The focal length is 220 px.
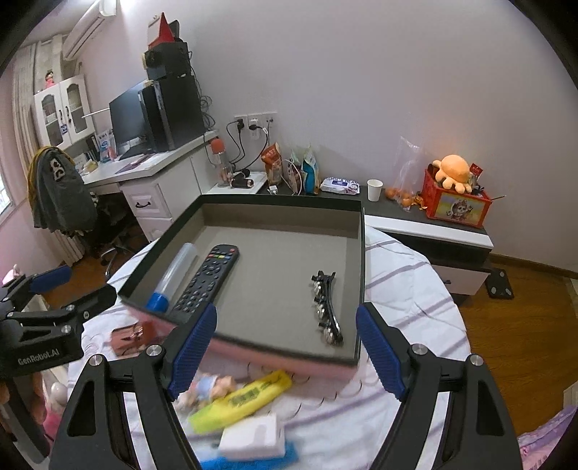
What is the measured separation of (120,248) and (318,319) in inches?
65.28

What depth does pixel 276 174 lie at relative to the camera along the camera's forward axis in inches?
44.07

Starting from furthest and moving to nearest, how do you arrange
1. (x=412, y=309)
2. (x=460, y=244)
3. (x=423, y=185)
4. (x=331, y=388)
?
(x=423, y=185) > (x=460, y=244) > (x=412, y=309) > (x=331, y=388)

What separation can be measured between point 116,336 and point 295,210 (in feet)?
1.00

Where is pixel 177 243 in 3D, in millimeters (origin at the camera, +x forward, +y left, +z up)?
(325, 170, 6)

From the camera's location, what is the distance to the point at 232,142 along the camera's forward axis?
1.14 meters

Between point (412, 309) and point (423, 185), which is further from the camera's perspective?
point (423, 185)

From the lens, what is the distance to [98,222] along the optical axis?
39.63 inches

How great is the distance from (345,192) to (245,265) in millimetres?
840

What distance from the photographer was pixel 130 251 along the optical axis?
54.02 inches

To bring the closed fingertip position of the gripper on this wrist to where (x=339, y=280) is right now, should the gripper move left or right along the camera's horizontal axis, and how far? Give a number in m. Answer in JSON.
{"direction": "right", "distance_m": 0.068}

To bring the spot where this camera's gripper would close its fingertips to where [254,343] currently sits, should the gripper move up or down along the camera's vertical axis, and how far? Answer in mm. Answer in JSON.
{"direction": "down", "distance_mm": 41}

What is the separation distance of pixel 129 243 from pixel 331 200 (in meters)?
1.75

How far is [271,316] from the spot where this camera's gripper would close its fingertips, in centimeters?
12.2

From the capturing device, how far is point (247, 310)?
0.25 metres

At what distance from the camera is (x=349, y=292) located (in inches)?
10.03

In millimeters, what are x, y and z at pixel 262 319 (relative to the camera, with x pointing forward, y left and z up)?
(242, 26, -80)

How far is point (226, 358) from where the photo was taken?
0.21m

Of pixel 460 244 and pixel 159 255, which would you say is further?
pixel 460 244

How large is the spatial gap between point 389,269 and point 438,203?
0.76 metres

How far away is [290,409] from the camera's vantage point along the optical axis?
0.546ft

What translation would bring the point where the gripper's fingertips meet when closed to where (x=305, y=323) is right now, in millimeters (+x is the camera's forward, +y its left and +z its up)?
(104, -21, -46)

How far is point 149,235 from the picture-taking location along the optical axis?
1.06m

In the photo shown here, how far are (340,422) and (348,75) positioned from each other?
3.692 feet

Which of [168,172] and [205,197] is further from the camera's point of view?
[168,172]

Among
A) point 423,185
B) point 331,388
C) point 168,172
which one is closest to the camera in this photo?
point 331,388

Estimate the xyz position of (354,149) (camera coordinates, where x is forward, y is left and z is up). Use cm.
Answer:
(97.6, -33.6, 47.7)
